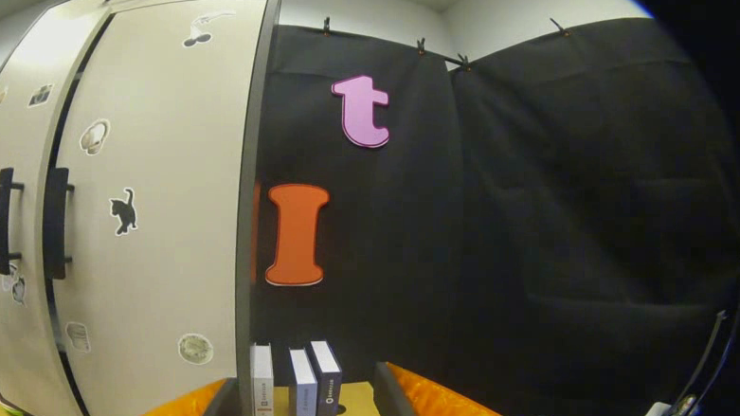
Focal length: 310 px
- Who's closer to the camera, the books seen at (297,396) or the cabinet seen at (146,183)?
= cabinet
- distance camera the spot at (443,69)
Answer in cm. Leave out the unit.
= 104.6
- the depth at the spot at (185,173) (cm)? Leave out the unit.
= 28.3
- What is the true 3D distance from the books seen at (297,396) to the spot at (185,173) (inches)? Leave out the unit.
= 16.4
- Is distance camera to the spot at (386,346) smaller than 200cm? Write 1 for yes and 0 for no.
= 1
